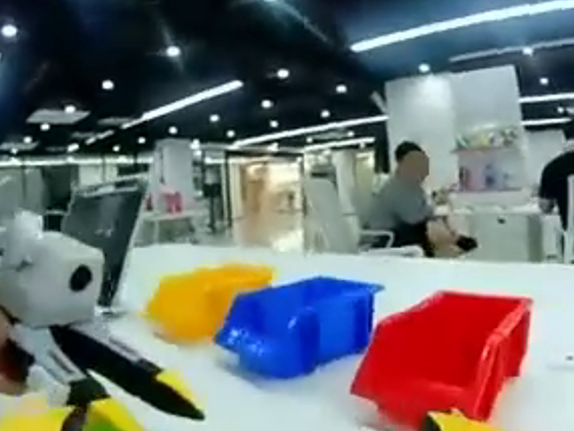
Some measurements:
### What depth does the camera see point (276, 148) at?
A. 11.4 feet B. 16.5 feet
B

### Which of point (212, 9) or point (357, 93) is the shorter distance from the camera?
A. point (212, 9) B. point (357, 93)
A

### Is point (514, 1) or point (65, 154) the nearer one?
A. point (65, 154) B. point (514, 1)
B

### If I'm looking through this camera, how far away is point (234, 293)?
A. 3.1 feet B. 1.9 feet C. 8.1 feet D. 5.0 feet
B

### Camera-to-point (524, 5) range?
A. 17.0 feet B. 9.9 feet
B

### What's the spatial distance between point (514, 1) and point (357, 93)?
A. 5.1 feet B. 3.4 feet C. 7.8 feet
C

